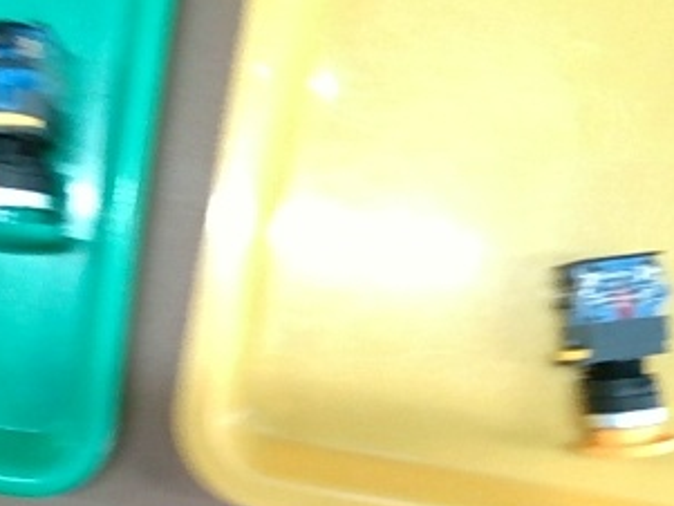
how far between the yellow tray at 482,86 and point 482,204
~4.7 centimetres
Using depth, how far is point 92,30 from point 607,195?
~21.8 centimetres
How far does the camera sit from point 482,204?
~36.0 centimetres
